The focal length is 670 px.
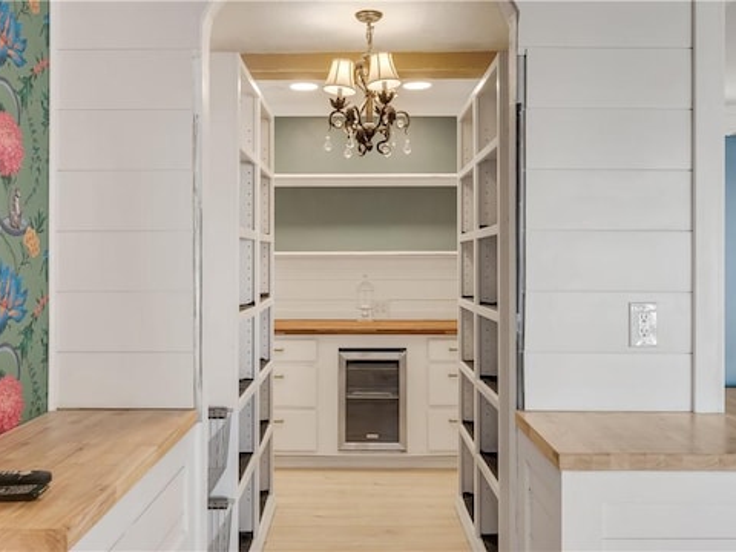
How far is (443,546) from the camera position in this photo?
323cm

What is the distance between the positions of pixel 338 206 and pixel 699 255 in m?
3.44

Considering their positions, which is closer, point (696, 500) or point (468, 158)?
point (696, 500)

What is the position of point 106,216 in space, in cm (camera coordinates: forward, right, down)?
(193, -76, -17)

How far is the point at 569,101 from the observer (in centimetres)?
196

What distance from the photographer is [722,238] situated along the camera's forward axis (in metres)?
1.95

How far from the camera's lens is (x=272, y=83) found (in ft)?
13.6

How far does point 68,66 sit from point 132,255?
1.90 feet

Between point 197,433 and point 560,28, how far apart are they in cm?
158

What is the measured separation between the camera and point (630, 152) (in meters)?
1.96

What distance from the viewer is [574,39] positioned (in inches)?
77.3

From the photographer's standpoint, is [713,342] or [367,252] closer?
[713,342]

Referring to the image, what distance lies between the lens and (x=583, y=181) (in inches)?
77.1

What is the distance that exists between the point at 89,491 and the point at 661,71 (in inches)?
72.5

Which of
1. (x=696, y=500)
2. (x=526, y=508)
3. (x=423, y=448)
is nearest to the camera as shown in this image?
(x=696, y=500)

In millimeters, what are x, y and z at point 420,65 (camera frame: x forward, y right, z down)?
(3055, 240, -959)

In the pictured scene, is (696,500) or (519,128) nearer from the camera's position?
(696,500)

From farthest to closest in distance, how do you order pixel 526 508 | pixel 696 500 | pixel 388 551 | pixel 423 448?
pixel 423 448 → pixel 388 551 → pixel 526 508 → pixel 696 500

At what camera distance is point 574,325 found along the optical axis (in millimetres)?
1966

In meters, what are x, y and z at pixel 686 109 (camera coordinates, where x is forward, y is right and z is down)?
(1.96, 0.92, -0.48)

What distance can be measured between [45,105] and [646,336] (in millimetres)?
1841

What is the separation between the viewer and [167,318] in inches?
76.2

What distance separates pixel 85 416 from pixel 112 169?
2.31 feet
